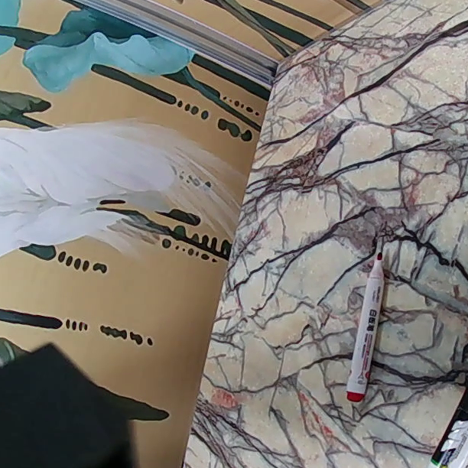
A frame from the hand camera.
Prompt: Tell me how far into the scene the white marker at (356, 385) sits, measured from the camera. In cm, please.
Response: 42

